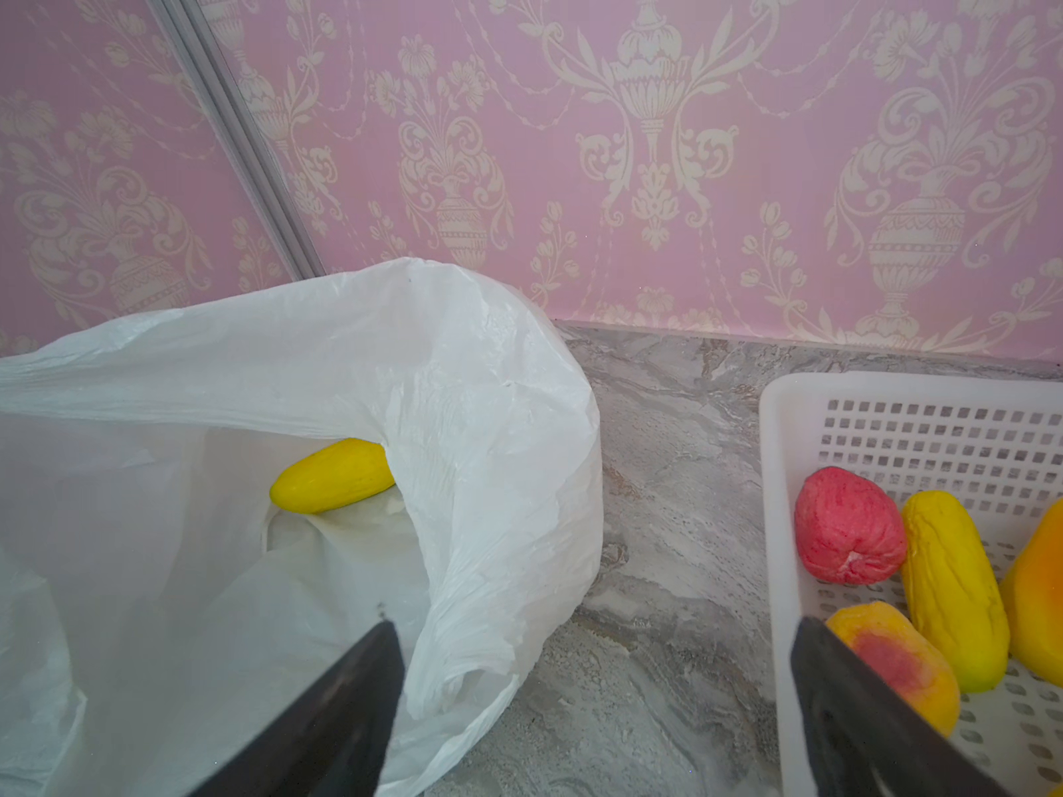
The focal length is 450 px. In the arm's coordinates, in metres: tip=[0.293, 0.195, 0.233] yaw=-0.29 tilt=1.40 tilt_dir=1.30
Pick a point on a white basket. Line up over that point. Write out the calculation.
White basket: at (1008, 443)
Spot straight below the gripper: below the image
Offset right in the image ≈ 0.277 m
Offset up in the image ≈ 0.182 m
Image right, in the arm's axes = (cos(yaw), sin(yaw)) = (cos(-0.29), sin(-0.29)) = (0.958, -0.286)
Image up, in the arm's axes = (-sin(yaw), cos(yaw)) = (0.286, 0.958)
Move = offset right × image right + offset up × image up = 0.277 × (0.958, -0.286) + 0.182 × (0.286, 0.958) = (0.317, 0.095) m
Goal = tip + move = (0.293, 0.195) + (0.317, 0.095) = (0.610, 0.290) m
Distance to move = √(0.317² + 0.095²) = 0.331 m
Lined up to begin with (within 0.02 m)? 0.331 ≥ 0.02, so no
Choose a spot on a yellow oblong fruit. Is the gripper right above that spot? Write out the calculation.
Yellow oblong fruit: at (343, 474)
Spot straight below the gripper: below the image
Offset right in the image ≈ -0.241 m
Offset up in the image ≈ 0.235 m
Image right, in the arm's axes = (cos(yaw), sin(yaw)) = (cos(-0.29), sin(-0.29)) = (0.958, -0.286)
Image up, in the arm's axes = (-sin(yaw), cos(yaw)) = (0.286, 0.958)
Move = offset right × image right + offset up × image up = -0.241 × (0.958, -0.286) + 0.235 × (0.286, 0.958) = (-0.164, 0.294) m
Goal = tip + move = (0.293, 0.195) + (-0.164, 0.294) = (0.129, 0.489) m
Distance to move = √((-0.164)² + 0.294²) = 0.337 m
Lined up (within 0.02 m)? 0.337 ≥ 0.02, so no
